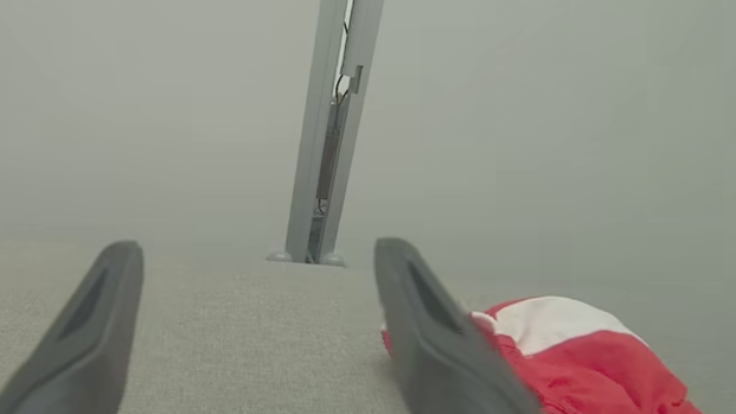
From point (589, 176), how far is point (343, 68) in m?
0.357

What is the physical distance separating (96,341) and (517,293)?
1.589 feet

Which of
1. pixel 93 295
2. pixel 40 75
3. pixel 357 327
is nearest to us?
pixel 93 295

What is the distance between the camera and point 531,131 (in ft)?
2.572

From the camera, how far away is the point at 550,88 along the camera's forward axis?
767mm

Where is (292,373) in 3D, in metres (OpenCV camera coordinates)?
(-0.044, 0.097, 0.333)

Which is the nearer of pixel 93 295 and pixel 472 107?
pixel 93 295

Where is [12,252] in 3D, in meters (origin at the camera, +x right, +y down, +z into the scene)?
(-0.273, 0.035, 0.410)

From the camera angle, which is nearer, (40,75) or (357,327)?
(357,327)

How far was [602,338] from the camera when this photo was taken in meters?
0.356

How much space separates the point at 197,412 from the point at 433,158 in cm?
54.7

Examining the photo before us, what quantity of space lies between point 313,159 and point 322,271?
29.5 cm

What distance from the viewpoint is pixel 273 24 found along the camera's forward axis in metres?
0.672

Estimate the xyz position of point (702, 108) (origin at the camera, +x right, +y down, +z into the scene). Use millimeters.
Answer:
(416, -123, 803)

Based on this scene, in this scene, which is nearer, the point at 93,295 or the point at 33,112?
the point at 93,295

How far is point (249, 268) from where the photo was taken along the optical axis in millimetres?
458

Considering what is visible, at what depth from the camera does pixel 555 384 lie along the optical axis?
313 millimetres

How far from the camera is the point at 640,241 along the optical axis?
86.8 centimetres

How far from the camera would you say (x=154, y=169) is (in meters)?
0.707

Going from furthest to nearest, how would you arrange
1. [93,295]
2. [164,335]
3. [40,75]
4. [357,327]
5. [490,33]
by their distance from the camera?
[490,33]
[40,75]
[357,327]
[164,335]
[93,295]

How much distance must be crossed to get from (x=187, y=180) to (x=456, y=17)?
0.383 meters

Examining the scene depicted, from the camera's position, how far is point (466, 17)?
2.357ft

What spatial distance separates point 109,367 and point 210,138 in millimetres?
662
